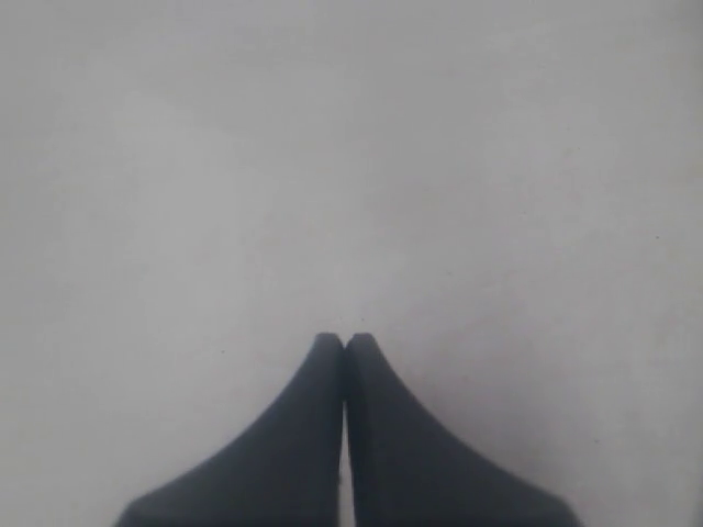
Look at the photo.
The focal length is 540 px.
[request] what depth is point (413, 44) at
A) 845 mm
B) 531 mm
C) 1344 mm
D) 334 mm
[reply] D
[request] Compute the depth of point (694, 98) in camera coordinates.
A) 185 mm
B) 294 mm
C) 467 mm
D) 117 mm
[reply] B
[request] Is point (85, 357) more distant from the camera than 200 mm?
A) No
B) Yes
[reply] B
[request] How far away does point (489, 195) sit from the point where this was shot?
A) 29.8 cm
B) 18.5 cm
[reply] A
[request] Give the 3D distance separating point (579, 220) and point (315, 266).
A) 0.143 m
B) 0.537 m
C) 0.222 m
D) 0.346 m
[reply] A
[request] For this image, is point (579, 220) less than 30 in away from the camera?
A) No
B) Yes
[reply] B
